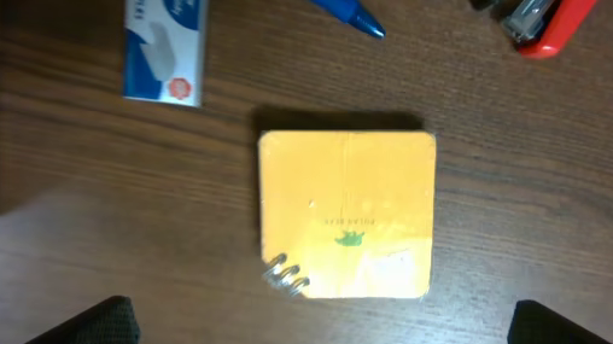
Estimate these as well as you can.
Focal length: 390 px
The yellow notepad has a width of 3.1 inches.
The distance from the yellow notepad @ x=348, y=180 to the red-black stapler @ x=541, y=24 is 4.3 inches.
